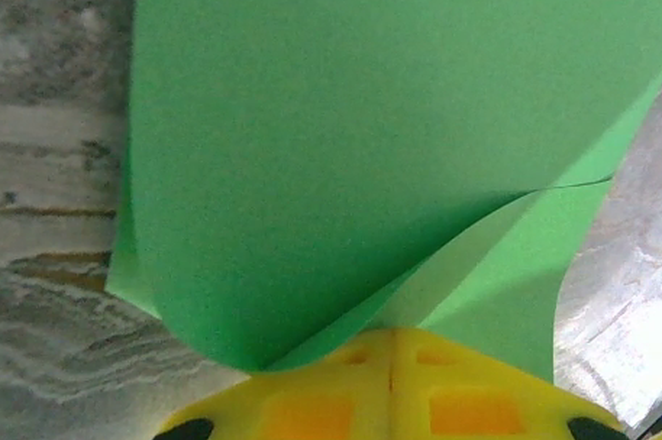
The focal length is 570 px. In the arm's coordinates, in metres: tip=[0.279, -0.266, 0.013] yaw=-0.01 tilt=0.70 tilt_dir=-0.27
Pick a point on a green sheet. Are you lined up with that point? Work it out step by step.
Green sheet: at (417, 9)
Spot straight below the gripper: (379, 354)
Error right in the picture ≈ 0.004 m
Error up in the picture ≈ 0.059 m
Picture right, in the arm's axes = (cos(yaw), sin(yaw)) = (cos(-0.01), sin(-0.01)) = (1.000, -0.010)
Picture up, in the arm's axes = (-sin(yaw), cos(yaw)) = (0.010, 1.000)
Move = error right × picture right + error up × picture up = 0.004 × (1.000, -0.010) + 0.059 × (0.010, 1.000) = (0.005, 0.059) m
New position = tip + move = (0.279, -0.266) + (0.005, 0.059) = (0.284, -0.207) m
Length of the move = √(0.005² + 0.059²) = 0.059 m
Lined up (within 0.02 m)? 0.059 ≥ 0.02, so no
